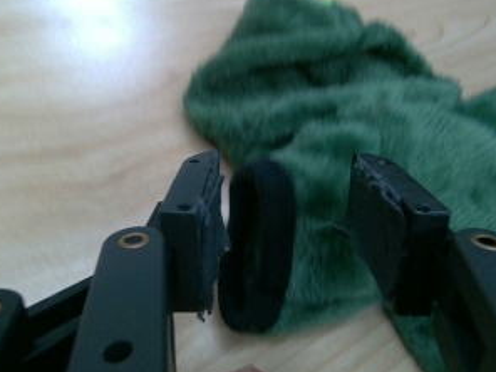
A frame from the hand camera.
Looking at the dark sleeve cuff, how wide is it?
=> 0.018 m
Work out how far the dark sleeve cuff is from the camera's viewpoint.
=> 0.103 m
